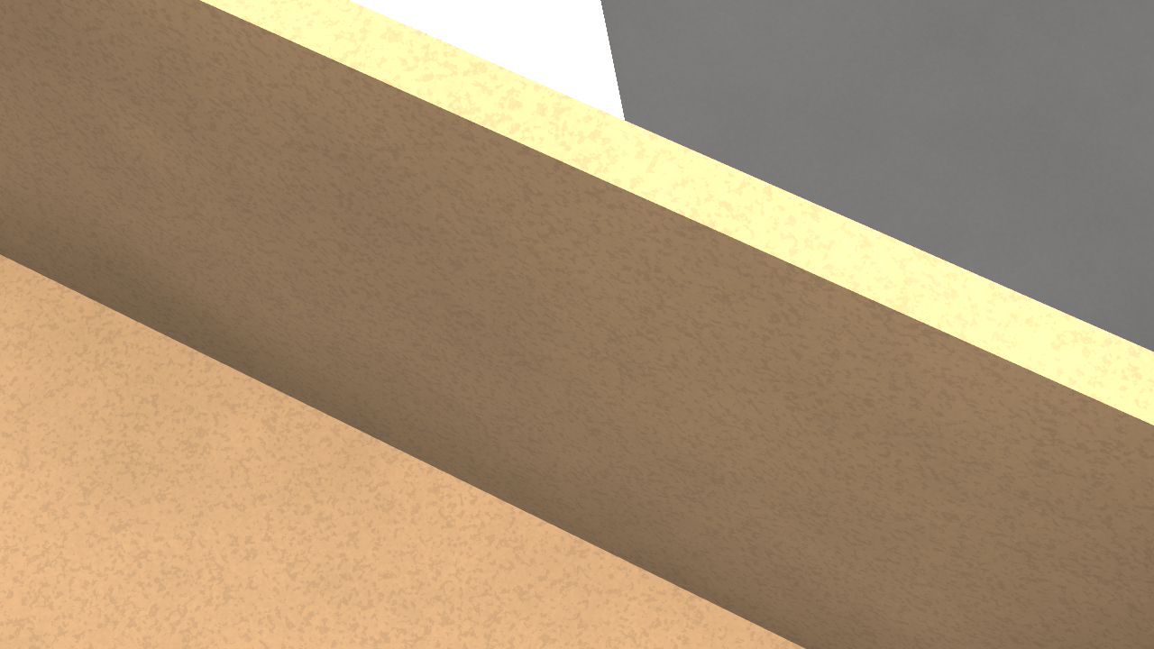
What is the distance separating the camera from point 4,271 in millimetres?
333

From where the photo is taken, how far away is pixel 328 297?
0.906 ft

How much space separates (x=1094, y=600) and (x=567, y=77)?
163 mm

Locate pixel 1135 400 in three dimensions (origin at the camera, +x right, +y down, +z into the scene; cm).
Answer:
(6.0, 0.8, 19.6)

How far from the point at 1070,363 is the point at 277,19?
0.100 metres

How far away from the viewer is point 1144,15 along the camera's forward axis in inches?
14.53

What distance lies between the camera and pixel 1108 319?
0.337m

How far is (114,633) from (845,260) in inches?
6.18

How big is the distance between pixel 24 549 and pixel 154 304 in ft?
0.154

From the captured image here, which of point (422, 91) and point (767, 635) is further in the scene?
point (767, 635)

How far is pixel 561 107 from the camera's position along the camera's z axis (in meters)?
0.212

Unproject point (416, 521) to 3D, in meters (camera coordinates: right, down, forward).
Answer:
(-0.027, 0.034, 0.313)

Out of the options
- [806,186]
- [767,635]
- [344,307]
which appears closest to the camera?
[344,307]

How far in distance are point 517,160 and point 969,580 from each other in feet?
0.292

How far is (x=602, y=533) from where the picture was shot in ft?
0.998

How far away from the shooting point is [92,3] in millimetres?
232

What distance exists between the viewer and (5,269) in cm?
33.3

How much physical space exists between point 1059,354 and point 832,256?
2.7 cm

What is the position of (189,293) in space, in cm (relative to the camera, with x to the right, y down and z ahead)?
(-6.4, -0.5, 30.4)

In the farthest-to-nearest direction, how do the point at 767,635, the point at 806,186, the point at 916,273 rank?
the point at 806,186 > the point at 767,635 > the point at 916,273

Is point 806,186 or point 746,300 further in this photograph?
point 806,186

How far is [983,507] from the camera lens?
0.230 m

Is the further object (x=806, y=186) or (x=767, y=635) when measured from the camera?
(x=806, y=186)
